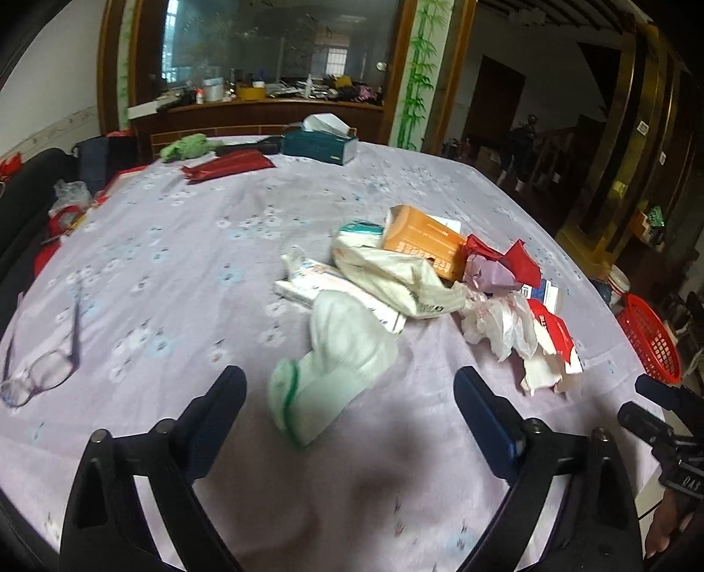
**Question:** which is deeper the crumpled white mask at pixel x=339, y=357 or the orange box at pixel x=423, y=240
Format: JSON
**Answer:** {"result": "orange box"}

**Question:** When you look at this picture and think about how far things are from the camera, which would you say is nearer, the tissue box at pixel x=319, y=145 or the spot at pixel x=437, y=214? Format: JSON
**Answer:** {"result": "spot at pixel x=437, y=214"}

**Question:** What's the range from the camera to the white bag at pixel x=396, y=273 in m? Format: JSON
**Answer:** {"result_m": 0.208}

**Question:** Straight-line distance, the spot at pixel x=445, y=259 to the crumpled white mask at pixel x=339, y=357 in m? Format: JSON
**Answer:** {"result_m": 0.157}

